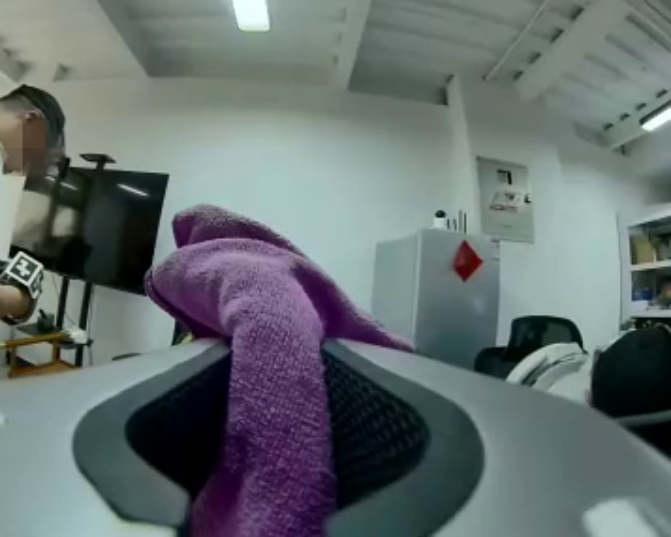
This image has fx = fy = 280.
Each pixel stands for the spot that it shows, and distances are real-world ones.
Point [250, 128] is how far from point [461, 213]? 1.48 meters
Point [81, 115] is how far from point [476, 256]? 2.91 meters
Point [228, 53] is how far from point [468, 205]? 2.00 meters
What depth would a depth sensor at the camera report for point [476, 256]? 1.31 meters
